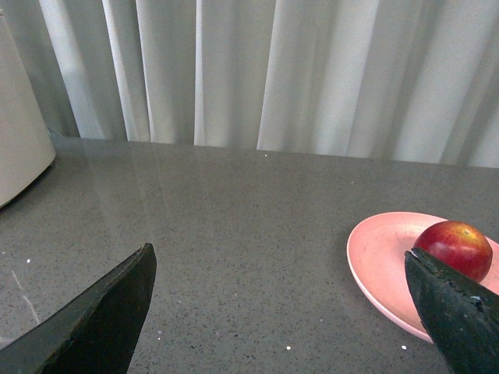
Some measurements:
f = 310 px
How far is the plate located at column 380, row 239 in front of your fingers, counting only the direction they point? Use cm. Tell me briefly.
28.5 centimetres.

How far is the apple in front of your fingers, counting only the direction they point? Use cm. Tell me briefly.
21.0 centimetres.

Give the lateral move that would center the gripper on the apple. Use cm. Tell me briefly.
23.7 centimetres to the right.

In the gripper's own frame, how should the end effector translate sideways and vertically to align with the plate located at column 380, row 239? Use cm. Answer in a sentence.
You'd move 18.6 centimetres to the right and 22.2 centimetres down.

